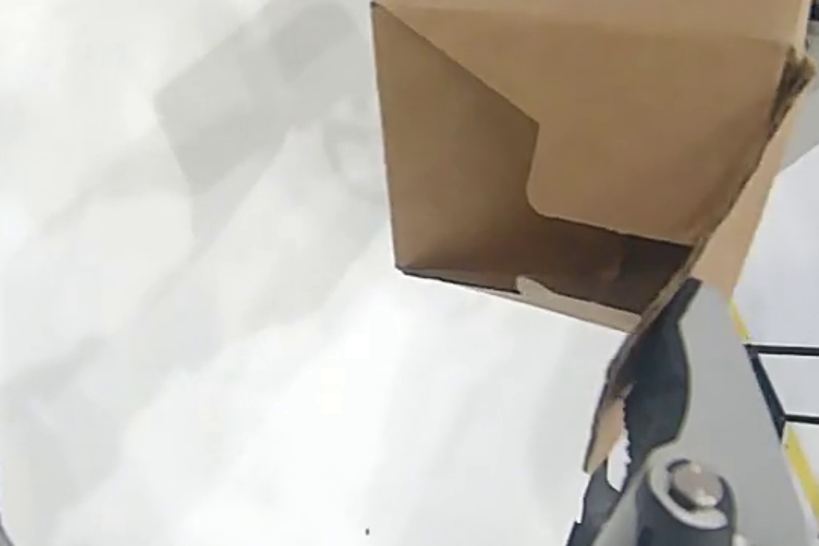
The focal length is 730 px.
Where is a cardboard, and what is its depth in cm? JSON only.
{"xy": [591, 61], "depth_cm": 13.9}
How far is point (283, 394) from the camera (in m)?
0.289
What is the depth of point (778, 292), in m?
2.361
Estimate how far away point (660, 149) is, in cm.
14.5
